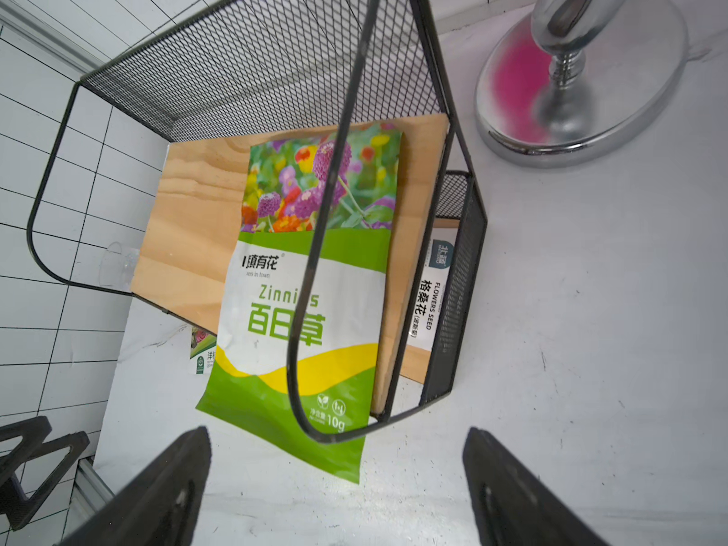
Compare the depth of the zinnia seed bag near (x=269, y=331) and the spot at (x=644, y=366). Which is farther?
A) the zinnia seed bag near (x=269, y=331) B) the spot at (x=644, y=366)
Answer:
B) the spot at (x=644, y=366)
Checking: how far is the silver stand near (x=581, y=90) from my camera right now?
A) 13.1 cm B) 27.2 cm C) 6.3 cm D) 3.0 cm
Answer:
B) 27.2 cm
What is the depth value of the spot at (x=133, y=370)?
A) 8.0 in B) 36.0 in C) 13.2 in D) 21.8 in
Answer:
D) 21.8 in
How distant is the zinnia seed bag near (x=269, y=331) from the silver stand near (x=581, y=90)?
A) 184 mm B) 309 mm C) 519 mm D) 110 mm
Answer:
B) 309 mm
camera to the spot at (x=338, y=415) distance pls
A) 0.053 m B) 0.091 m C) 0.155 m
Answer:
C) 0.155 m
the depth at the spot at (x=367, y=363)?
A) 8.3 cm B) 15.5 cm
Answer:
B) 15.5 cm
